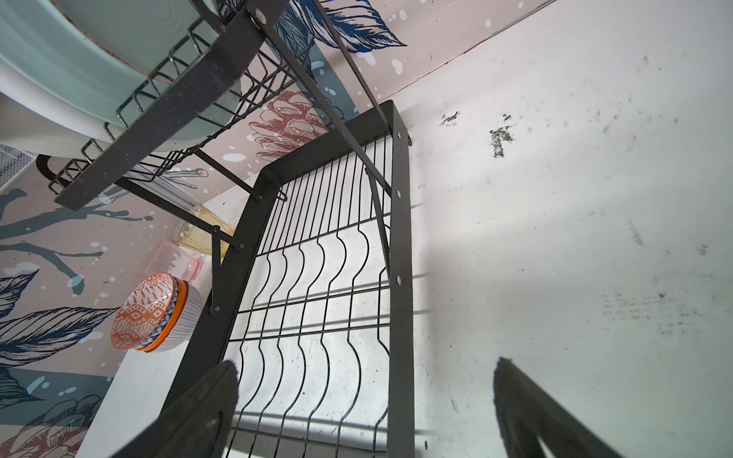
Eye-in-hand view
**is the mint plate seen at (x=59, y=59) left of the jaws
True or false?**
true

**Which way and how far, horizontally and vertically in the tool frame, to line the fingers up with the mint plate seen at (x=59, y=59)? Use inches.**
left by 6.9 inches, up by 4.0 inches

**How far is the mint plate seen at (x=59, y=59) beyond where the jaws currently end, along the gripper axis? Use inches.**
approximately 4.5 inches

